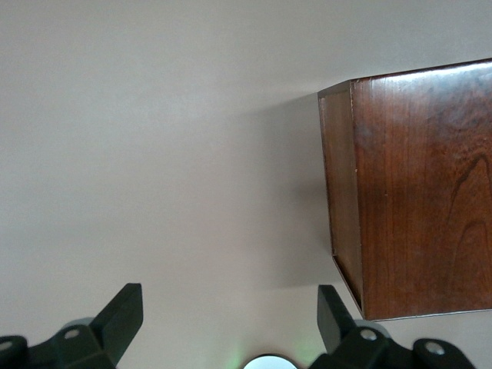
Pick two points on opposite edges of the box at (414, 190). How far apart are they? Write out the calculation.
Physical size: about 33.6 cm
Endpoints: (404, 72), (426, 313)
Size in the image = sqrt((426 - 404)^2 + (313 - 72)^2) = 242 px
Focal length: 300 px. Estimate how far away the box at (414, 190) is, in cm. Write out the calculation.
Distance = focal length * physical size / size in the image = 300 * 33.6 / 242 = 41.7 cm
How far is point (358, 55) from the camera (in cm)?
54.8
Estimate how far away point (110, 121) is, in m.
0.597
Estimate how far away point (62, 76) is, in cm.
58.1
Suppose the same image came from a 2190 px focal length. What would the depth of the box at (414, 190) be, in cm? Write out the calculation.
Distance = focal length * physical size / size in the image = 2190 * 33.6 / 242 = 304.1 cm
